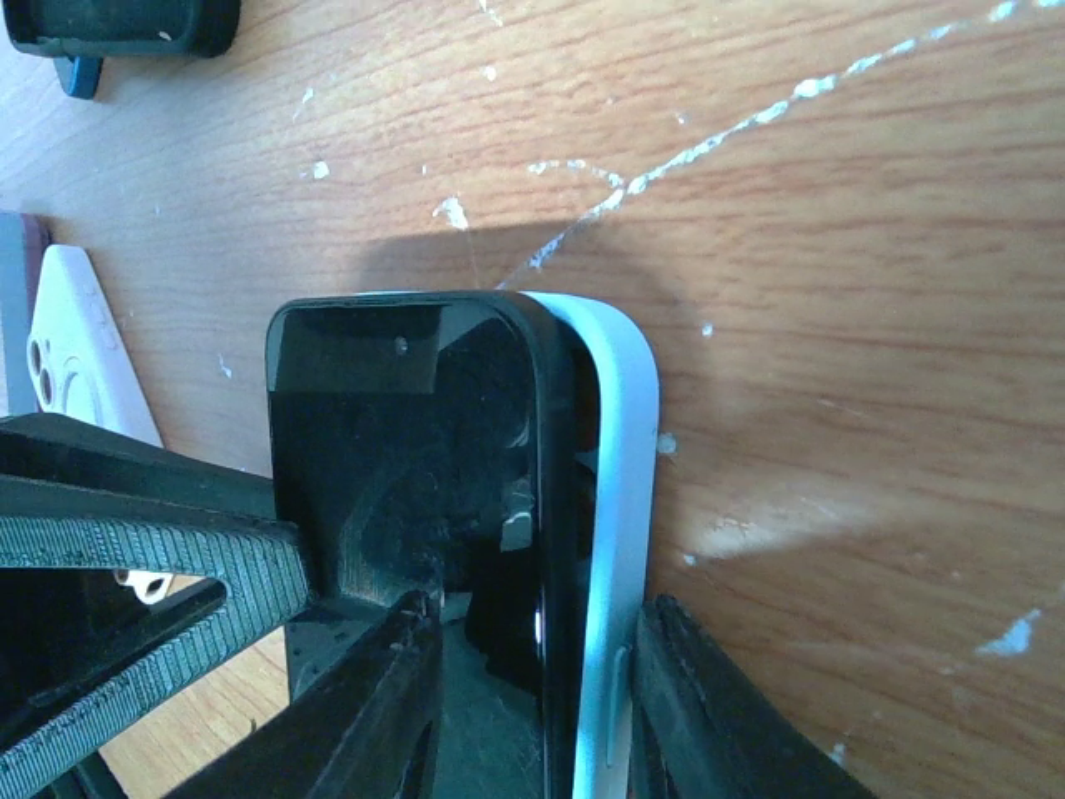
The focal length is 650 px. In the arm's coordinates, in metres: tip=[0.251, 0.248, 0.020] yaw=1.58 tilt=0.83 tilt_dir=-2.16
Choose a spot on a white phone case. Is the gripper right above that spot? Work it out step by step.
White phone case: pixel (84, 375)
Spot straight below the gripper: (541, 618)
Error right in the picture ≈ -0.230 m
Error up in the picture ≈ 0.034 m
Picture right, in the arm's axes = (cos(yaw), sin(yaw)) = (cos(1.58), sin(1.58)) = (-0.009, 1.000)
Picture up, in the arm's axes = (-sin(yaw), cos(yaw)) = (-1.000, -0.009)
Move = error right * picture right + error up * picture up = -0.230 * (-0.009, 1.000) + 0.034 * (-1.000, -0.009) = (-0.032, -0.230) m
Target = tip + move = (0.251, 0.248) + (-0.032, -0.230) = (0.219, 0.018) m
Distance to move = sqrt((-0.032)^2 + (-0.230)^2) = 0.232 m
Lined up (within 0.02 m)? 0.232 >= 0.02, so no
